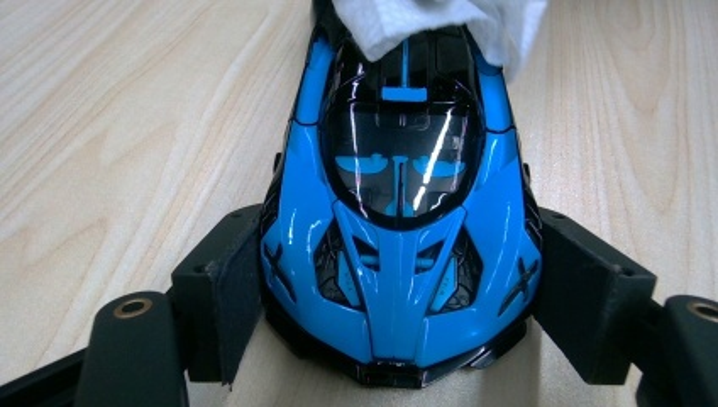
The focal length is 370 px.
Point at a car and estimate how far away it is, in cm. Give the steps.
Position in the image: (400, 219)
Endpoints: (273, 181), (538, 227)
Size in the image = √((538 − 273)² + (227 − 181)²) = 269 px
True size ≈ 5.9 cm
Distance from the camera = focal length × true size ÷ size in the image = 370 × 5.9 ÷ 269 = 8.1 cm
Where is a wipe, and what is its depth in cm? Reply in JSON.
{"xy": [381, 21], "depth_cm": 9.2}
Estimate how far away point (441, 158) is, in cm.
8.2
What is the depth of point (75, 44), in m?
0.156
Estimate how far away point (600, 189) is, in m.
0.119
